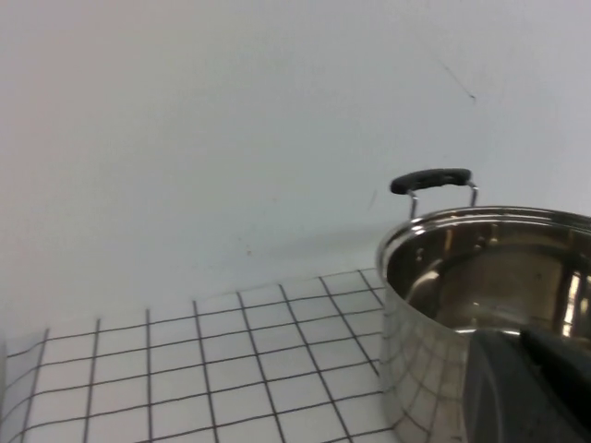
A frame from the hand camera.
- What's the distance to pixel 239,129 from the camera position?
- 55.1 cm.
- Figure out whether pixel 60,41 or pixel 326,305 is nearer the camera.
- Pixel 60,41.
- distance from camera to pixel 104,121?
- 50.3 cm.
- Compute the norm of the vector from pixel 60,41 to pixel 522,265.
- 43.9 cm.
